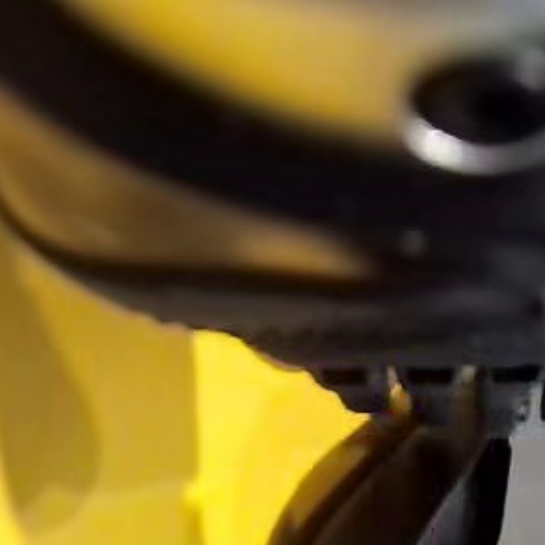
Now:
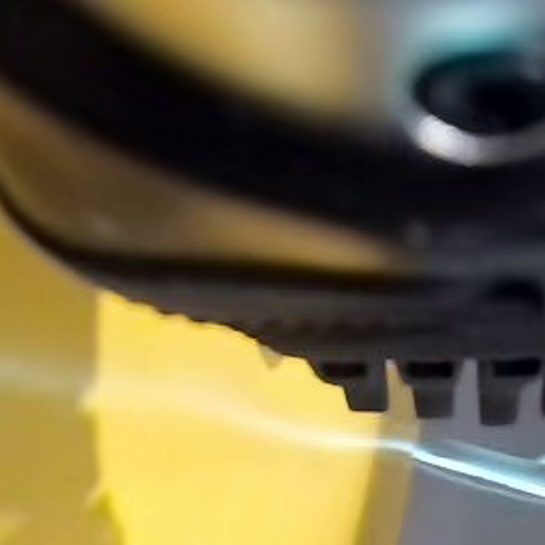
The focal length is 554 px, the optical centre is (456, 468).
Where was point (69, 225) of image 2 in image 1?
on the gripper
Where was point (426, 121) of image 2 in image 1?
moved
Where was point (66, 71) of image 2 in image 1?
on the gripper
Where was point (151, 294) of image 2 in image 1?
on the gripper
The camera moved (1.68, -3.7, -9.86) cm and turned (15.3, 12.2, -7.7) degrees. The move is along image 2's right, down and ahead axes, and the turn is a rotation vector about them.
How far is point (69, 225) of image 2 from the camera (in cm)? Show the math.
In image 1: it moves with the camera, so can't triangulate
Depth by eye ≈ 5.3 cm
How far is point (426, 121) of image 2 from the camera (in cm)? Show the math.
In image 1: it moved, so can't triangulate
Depth by eye ≈ 4.5 cm
